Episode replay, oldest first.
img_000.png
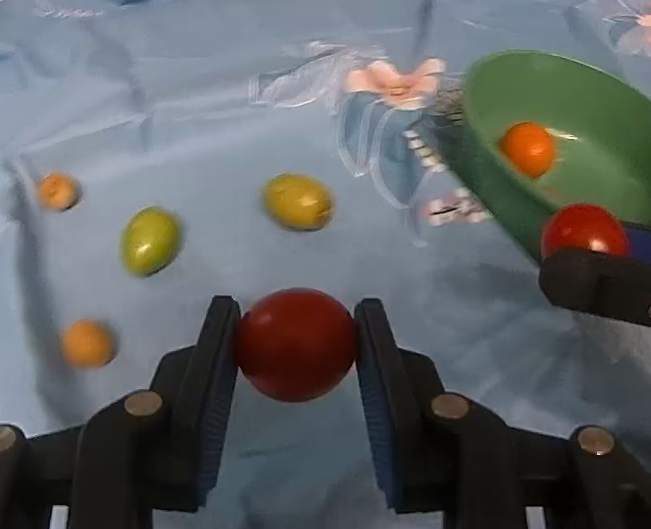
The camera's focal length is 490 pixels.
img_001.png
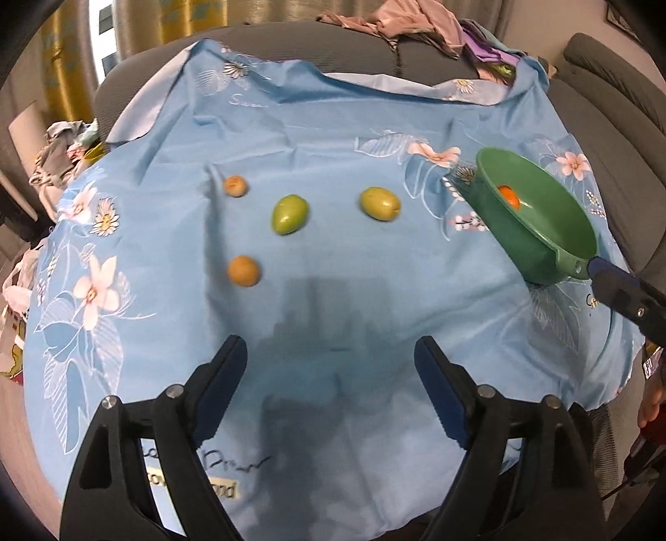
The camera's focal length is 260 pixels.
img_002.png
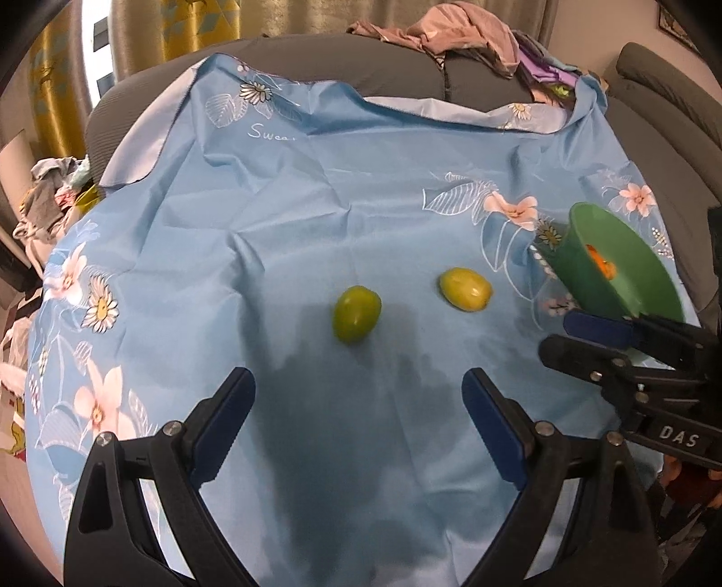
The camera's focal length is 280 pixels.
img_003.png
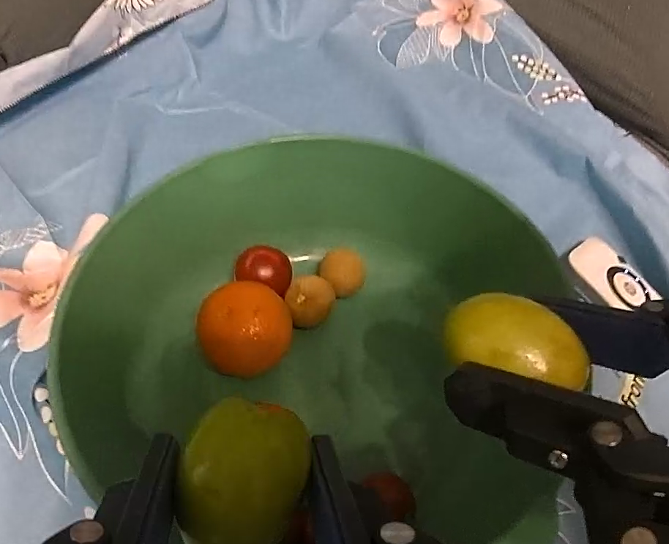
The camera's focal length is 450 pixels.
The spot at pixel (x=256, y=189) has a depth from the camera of 9 inches.
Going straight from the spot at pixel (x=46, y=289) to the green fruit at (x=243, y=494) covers 8 inches.
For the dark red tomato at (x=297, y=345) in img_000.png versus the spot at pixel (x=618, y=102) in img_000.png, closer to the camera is the dark red tomato at (x=297, y=345) in img_000.png.
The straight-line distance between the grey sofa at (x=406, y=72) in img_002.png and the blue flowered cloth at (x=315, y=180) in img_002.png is 15 inches.
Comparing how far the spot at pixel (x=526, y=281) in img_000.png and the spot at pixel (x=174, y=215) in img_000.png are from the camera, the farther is the spot at pixel (x=174, y=215) in img_000.png.
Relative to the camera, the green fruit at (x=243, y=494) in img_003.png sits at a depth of 3 inches.
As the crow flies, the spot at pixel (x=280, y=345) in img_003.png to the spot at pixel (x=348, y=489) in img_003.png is 5 inches.
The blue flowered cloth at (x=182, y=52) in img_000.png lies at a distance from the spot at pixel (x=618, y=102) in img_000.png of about 16 inches.
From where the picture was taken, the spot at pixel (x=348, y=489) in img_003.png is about 3 inches away.
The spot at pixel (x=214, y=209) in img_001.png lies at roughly 9 inches from the camera.
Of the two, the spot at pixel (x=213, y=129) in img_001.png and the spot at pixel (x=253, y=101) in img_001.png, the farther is the spot at pixel (x=253, y=101) in img_001.png.
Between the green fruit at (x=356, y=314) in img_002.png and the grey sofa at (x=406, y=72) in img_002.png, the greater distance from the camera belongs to the grey sofa.
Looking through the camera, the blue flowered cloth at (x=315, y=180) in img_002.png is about 11 inches away.
